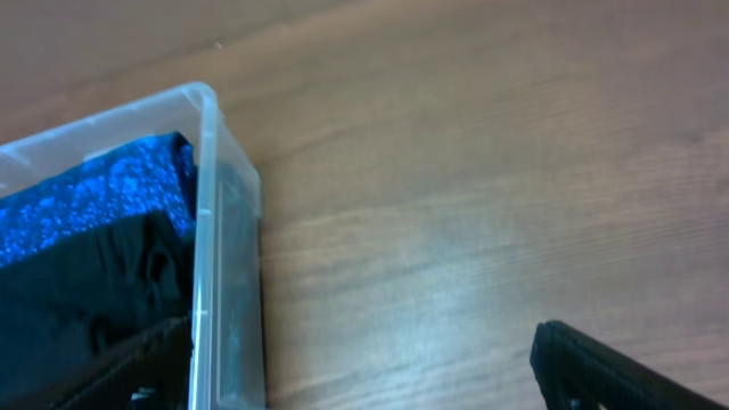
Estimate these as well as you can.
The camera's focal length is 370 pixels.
Input: Judge whether the spot at (513,354) lies more than 17 inches away from the camera. Answer yes or no.
Output: No
Input: From this vantage point, how far off is the spot at (291,155) in inches?
Output: Around 18.7 inches
Input: Which is at a greater distance from the camera, the spot at (604,256) or the spot at (494,48)?
Output: The spot at (494,48)
Input: Depth estimate for the spot at (620,156), please. Give it in inches.
Output: Around 14.6 inches
Input: Which of the spot at (128,71) and the spot at (447,155) is the camera farther from?
Output: The spot at (128,71)
Input: How far do you reckon the spot at (447,155) is from the spot at (604,256) in inches?
Output: Around 7.2 inches
Input: In the actual world, the spot at (494,48) is how far from the spot at (620,156) in inches?
Output: Around 8.1 inches
Input: Compute the norm of the vector from the spot at (128,71) to the spot at (291,155). Give it in inches.
Output: Around 16.0 inches
